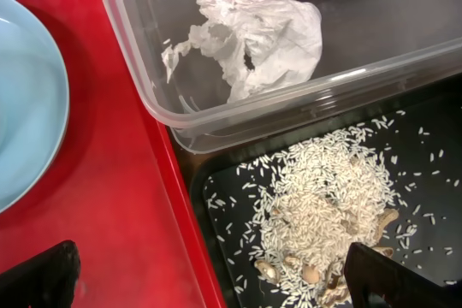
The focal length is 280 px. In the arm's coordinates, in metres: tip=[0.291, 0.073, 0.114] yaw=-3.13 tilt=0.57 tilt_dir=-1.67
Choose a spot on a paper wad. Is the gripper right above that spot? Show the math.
Paper wad: at (250, 47)
Going straight down, the gripper lands at: (201, 220)
Error right in the image ≈ 0.029 m
Error up in the image ≈ 0.115 m
Image right, in the arm's axes = (cos(yaw), sin(yaw)) = (cos(-3.13), sin(-3.13)) = (-1.000, -0.012)
Image up, in the arm's axes = (-sin(yaw), cos(yaw)) = (0.012, -1.000)
Move = error right × image right + error up × image up = 0.029 × (-1.000, -0.012) + 0.115 × (0.012, -1.000) = (-0.028, -0.115) m
New position = tip + move = (0.291, 0.073) + (-0.028, -0.115) = (0.263, -0.042) m
Distance to move = √((-0.028)² + (-0.115)²) = 0.118 m
Lined up (within 0.02 m)? 0.118 ≥ 0.02, so no
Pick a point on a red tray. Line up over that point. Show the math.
Red tray: at (112, 213)
Going straight down, the gripper lands at: (201, 220)
Error right in the image ≈ -0.068 m
Error up in the image ≈ 0.004 m
Image right, in the arm's axes = (cos(yaw), sin(yaw)) = (cos(-3.13), sin(-3.13)) = (-1.000, -0.012)
Image up, in the arm's axes = (-sin(yaw), cos(yaw)) = (0.012, -1.000)
Move = error right × image right + error up × image up = -0.068 × (-1.000, -0.012) + 0.004 × (0.012, -1.000) = (0.068, -0.003) m
New position = tip + move = (0.291, 0.073) + (0.068, -0.003) = (0.359, 0.070) m
Distance to move = √(0.068² + (-0.003)²) = 0.068 m
Lined up to begin with (within 0.02 m)? 0.068 ≥ 0.02, so no
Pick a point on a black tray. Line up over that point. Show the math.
Black tray: at (446, 171)
Going straight down, the gripper lands at: (201, 220)
Error right in the image ≈ 0.205 m
Error up in the image ≈ 0.040 m
Image right, in the arm's axes = (cos(yaw), sin(yaw)) = (cos(-3.13), sin(-3.13)) = (-1.000, -0.012)
Image up, in the arm's axes = (-sin(yaw), cos(yaw)) = (0.012, -1.000)
Move = error right × image right + error up × image up = 0.205 × (-1.000, -0.012) + 0.040 × (0.012, -1.000) = (-0.205, -0.042) m
New position = tip + move = (0.291, 0.073) + (-0.205, -0.042) = (0.086, 0.031) m
Distance to move = √((-0.205)² + (-0.042)²) = 0.209 m
Lined up to begin with (within 0.02 m)? 0.209 ≥ 0.02, so no
